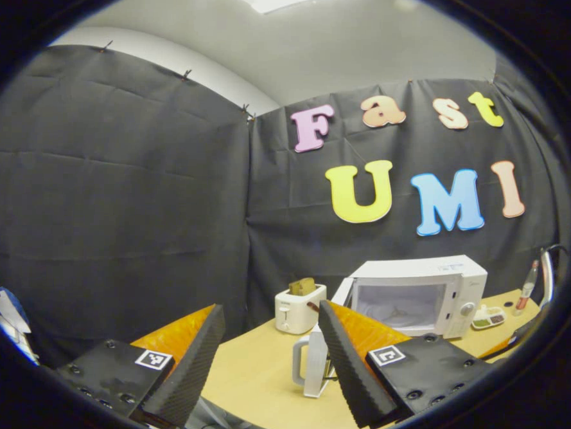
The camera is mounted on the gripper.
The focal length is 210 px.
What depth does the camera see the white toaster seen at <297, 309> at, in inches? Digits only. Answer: 25.3
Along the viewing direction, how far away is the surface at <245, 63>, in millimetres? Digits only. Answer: 1987
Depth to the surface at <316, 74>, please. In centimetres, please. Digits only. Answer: 214.7
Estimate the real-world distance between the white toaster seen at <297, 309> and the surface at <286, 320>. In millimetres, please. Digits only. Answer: 73
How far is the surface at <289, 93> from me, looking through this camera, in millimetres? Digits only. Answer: 2637
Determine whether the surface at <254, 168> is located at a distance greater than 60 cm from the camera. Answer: Yes
